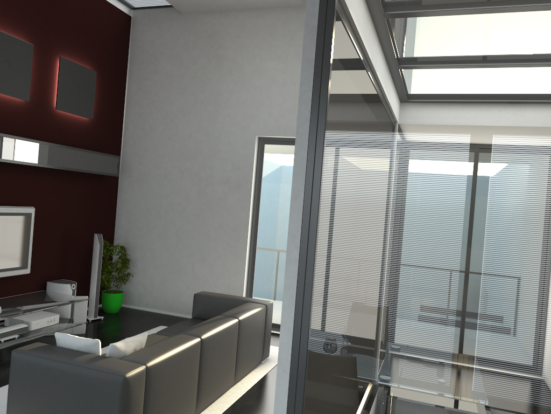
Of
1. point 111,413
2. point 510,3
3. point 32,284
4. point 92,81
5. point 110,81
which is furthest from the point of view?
point 110,81

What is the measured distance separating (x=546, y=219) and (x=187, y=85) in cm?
628

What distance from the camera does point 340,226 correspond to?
172 cm

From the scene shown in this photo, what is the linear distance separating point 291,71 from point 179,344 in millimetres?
4282

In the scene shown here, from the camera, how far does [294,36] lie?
6.58 metres

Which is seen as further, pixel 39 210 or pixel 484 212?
pixel 39 210

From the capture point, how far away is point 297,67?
6550 millimetres

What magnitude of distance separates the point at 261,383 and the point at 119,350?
6.24 ft

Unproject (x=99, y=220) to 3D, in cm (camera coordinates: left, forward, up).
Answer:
(262, 712, -20)

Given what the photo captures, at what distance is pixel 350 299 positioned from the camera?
1706 millimetres

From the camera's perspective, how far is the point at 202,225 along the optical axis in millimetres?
6979

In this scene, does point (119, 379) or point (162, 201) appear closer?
point (119, 379)

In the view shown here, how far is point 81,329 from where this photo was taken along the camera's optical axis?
229 inches

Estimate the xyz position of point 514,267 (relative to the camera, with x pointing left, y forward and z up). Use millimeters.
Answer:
(-769, 1537, -193)

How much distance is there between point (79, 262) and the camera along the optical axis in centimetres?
680

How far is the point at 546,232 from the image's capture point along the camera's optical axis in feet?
4.95

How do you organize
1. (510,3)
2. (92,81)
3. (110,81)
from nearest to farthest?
(510,3) → (92,81) → (110,81)

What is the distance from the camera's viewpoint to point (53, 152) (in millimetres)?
5792

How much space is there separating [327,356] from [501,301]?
0.62 meters

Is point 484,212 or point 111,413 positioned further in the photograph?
point 111,413

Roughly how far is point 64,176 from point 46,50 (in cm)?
160

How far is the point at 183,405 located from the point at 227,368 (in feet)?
2.55

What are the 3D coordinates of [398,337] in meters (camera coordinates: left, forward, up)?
(-0.43, 1.65, -0.45)
